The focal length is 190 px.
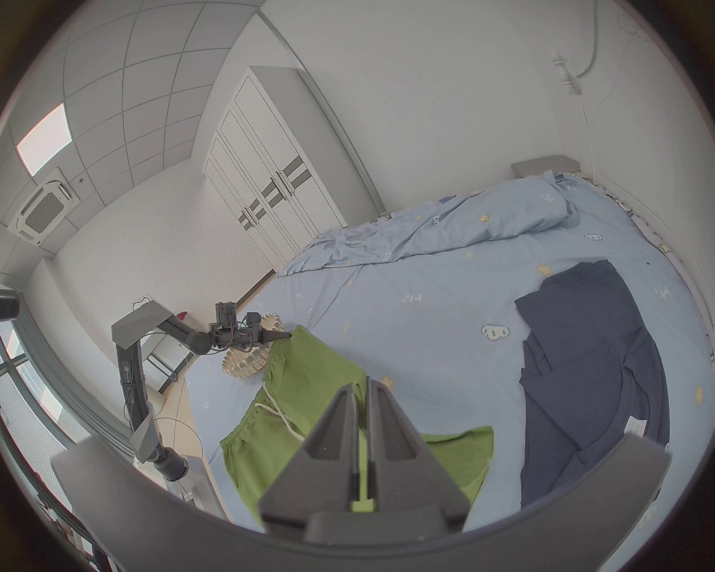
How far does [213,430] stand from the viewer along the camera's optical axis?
42.4 centimetres

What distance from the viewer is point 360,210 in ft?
5.18

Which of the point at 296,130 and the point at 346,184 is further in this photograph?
the point at 346,184

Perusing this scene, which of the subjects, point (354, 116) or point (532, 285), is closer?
point (532, 285)

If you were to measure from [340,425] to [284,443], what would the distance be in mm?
357

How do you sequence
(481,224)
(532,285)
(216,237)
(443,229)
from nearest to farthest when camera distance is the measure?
(532,285), (481,224), (443,229), (216,237)

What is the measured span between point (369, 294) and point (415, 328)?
22.6cm

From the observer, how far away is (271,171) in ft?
4.59

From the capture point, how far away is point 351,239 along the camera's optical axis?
0.97 meters

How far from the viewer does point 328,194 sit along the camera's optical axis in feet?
4.38

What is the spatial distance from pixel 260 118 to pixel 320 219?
95.6cm

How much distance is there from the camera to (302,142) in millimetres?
1153

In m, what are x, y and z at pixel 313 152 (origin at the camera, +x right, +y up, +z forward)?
(-0.314, 0.989, 1.232)

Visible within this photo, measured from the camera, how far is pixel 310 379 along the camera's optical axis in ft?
1.21

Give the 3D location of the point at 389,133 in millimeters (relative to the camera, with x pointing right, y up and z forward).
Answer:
(259, 1199, 1257)

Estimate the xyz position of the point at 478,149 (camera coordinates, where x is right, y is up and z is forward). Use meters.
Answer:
(0.856, 0.955, 1.028)

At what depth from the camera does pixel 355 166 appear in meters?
1.57

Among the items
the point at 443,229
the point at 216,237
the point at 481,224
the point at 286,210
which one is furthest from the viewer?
the point at 216,237

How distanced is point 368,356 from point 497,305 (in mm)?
301

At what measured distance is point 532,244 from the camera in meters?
0.40

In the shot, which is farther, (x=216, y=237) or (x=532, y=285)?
(x=216, y=237)

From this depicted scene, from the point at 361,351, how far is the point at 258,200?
1.91 m

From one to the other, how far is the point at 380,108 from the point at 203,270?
3.36 meters
